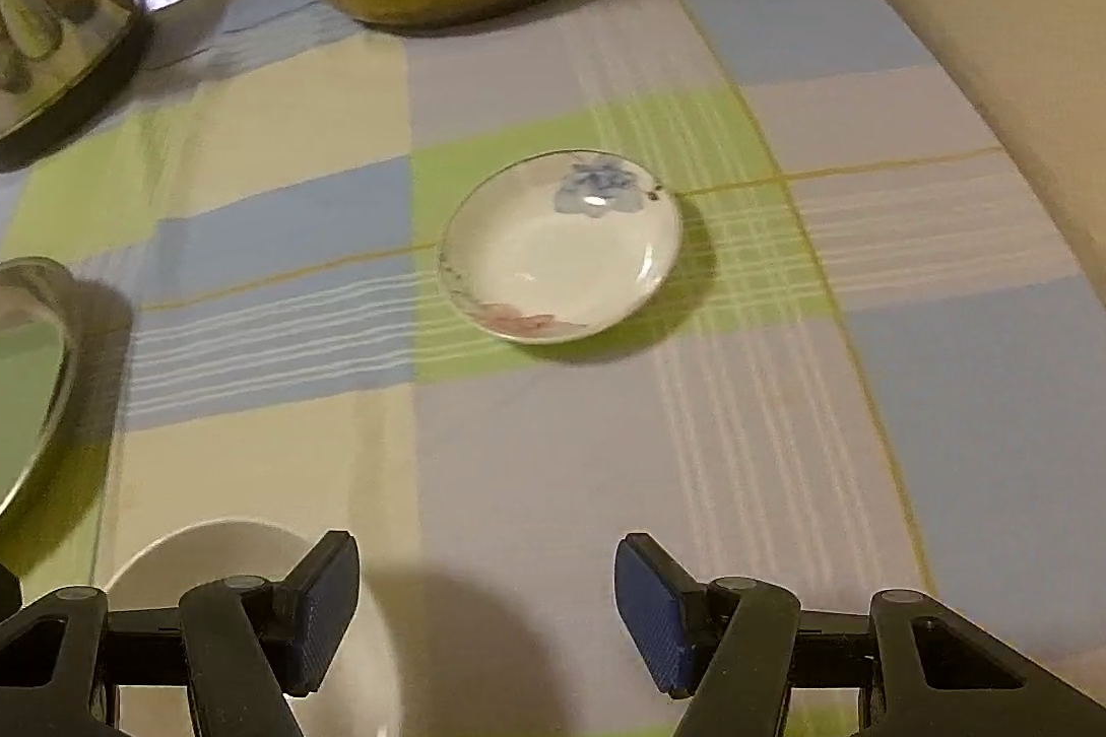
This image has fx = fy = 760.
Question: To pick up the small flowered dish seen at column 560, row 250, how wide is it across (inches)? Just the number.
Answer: 3.9

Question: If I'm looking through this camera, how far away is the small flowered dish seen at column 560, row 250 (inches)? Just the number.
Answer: 12.6

